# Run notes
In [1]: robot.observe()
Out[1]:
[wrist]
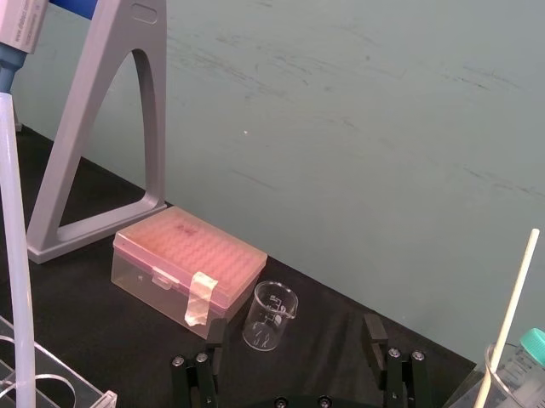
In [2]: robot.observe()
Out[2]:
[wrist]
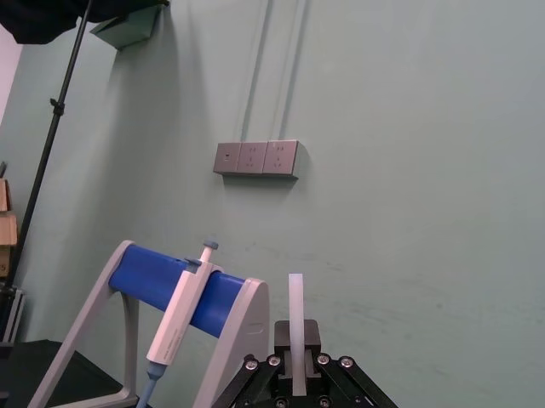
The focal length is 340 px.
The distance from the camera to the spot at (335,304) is 71.2 cm.
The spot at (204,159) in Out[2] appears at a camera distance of 103.4 cm.
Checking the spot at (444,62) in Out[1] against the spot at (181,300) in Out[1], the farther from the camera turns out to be the spot at (444,62) in Out[1].
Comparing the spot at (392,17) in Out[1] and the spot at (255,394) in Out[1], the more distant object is the spot at (392,17) in Out[1].
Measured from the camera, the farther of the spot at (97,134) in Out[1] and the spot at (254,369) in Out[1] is the spot at (97,134) in Out[1].
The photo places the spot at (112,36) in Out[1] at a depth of 25.9 cm.
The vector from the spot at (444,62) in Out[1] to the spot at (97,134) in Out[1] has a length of 77.8 cm.
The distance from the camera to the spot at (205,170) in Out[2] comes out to 102.1 cm.
